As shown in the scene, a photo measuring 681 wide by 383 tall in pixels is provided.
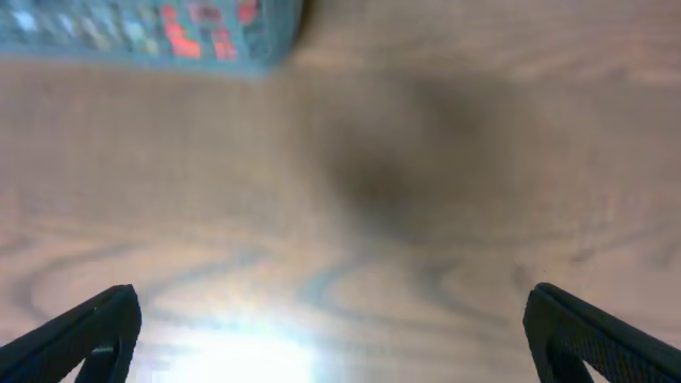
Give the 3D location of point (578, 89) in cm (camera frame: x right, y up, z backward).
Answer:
(23.5, 9.8, -33.4)

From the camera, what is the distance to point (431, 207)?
303mm

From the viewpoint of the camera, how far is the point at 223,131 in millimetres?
321

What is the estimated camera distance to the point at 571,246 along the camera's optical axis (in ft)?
0.96

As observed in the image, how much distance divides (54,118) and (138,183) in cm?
11.0

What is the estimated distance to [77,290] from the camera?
283 mm

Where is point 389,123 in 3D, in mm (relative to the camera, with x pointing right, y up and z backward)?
(49, 62, -324)

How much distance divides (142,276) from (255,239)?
98mm

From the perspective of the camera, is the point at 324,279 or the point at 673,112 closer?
the point at 324,279

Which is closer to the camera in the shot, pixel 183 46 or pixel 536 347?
pixel 536 347

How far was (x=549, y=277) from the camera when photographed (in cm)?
28.7

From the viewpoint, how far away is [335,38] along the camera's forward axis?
34.8 centimetres

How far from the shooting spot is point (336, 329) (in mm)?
276

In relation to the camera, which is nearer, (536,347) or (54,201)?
(536,347)

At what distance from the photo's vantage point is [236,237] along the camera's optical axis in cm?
29.5

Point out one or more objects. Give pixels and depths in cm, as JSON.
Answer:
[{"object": "bright glare", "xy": [255, 356], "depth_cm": 27.1}]

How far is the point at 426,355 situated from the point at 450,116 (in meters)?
0.21

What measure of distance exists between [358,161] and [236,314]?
0.17 meters
